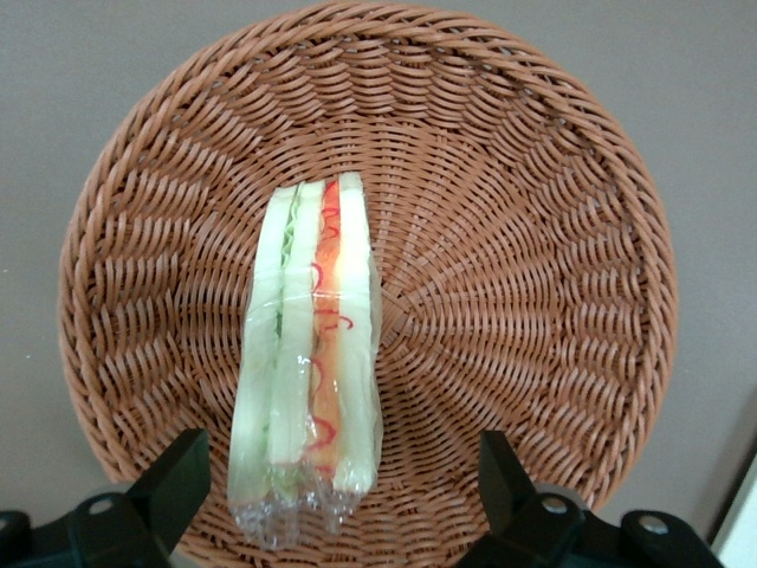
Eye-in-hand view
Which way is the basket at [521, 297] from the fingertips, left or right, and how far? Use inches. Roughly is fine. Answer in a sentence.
Seen from the wrist camera, the basket at [521, 297] is offset from the fingertips by 4 inches to the right.
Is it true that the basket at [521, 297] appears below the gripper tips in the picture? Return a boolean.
False.
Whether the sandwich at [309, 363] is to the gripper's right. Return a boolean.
False
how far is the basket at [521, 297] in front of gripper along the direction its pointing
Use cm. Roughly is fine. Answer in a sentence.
The remaining forward travel before the fingers are even with the basket at [521, 297] is 10 centimetres.
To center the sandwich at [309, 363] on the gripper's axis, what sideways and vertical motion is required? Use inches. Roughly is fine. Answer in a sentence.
To line the gripper up with the sandwich at [309, 363] in its own frame, it should move 1 inch to the left and 1 inch up.
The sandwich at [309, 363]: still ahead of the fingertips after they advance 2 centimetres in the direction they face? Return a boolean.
False
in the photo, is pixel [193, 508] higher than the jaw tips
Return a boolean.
False.
